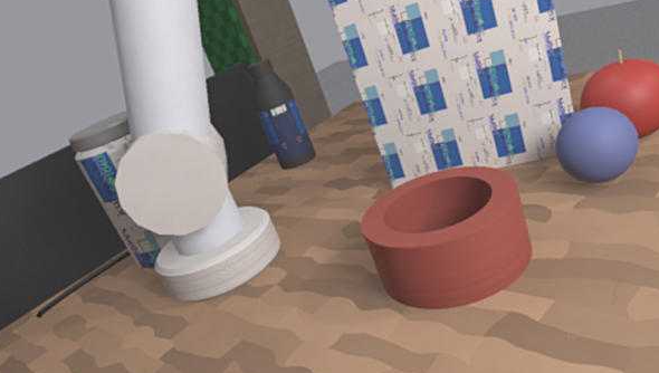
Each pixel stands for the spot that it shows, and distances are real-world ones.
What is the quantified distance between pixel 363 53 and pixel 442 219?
0.17 m

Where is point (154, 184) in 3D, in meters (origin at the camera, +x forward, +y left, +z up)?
(0.432, 0.137, 0.001)

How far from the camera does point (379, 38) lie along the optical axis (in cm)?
47.5

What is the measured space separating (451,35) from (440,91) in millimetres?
48

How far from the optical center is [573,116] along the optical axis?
0.40 metres

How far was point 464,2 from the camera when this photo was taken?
44.2 cm

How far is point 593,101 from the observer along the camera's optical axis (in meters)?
0.44

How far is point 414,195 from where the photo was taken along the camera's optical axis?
0.41m

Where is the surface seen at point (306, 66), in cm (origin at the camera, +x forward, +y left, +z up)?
(201.7, 8.4, 43.9)

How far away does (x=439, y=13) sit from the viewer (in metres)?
0.45

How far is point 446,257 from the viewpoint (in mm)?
325

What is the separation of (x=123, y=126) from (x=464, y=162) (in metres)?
0.32

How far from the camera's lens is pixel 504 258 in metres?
0.33

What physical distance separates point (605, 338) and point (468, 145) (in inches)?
9.84

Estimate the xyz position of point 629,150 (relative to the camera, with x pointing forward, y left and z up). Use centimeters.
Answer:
(38.1, -21.2, 2.6)

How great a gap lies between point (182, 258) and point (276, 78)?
294 mm

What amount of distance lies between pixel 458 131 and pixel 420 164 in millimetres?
49

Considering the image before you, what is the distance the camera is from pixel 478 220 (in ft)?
1.08
